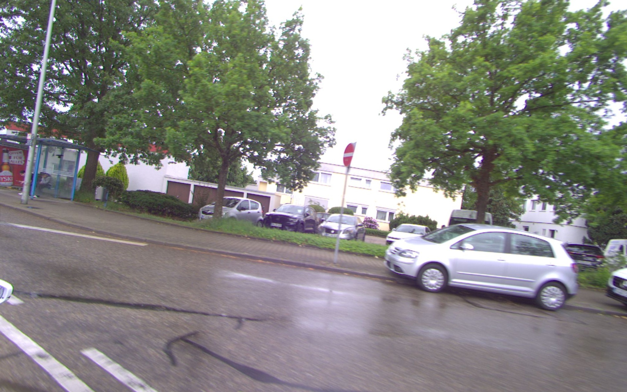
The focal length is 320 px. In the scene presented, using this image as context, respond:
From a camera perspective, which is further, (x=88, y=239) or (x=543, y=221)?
(x=543, y=221)

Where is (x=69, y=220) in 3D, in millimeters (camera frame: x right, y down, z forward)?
(-6947, 413, 9129)

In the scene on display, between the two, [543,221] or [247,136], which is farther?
[543,221]

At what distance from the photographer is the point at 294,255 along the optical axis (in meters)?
8.52

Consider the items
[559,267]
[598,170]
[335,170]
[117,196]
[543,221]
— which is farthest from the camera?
[543,221]

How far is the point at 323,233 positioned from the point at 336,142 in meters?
3.33

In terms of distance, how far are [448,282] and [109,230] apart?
854 centimetres

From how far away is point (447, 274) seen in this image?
7.01 metres

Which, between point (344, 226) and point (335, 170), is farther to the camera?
point (335, 170)

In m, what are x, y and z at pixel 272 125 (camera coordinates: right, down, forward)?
(-1.42, -2.53, 10.66)

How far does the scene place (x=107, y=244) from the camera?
7.12m

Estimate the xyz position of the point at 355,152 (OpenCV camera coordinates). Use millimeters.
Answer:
(985, -1229, 7822)

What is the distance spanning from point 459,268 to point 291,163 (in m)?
8.17

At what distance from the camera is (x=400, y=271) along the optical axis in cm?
730

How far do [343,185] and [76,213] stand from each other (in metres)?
24.4

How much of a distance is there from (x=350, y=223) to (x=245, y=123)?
24.8 feet

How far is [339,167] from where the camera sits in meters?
32.4

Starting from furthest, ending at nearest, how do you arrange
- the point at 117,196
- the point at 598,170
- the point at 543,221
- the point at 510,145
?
the point at 543,221, the point at 117,196, the point at 598,170, the point at 510,145

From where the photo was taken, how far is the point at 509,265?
22.8ft

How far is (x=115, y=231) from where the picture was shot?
8267 millimetres

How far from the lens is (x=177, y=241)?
8071 mm

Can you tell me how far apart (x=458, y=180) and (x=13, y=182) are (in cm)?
1962

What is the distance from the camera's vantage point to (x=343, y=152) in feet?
27.1
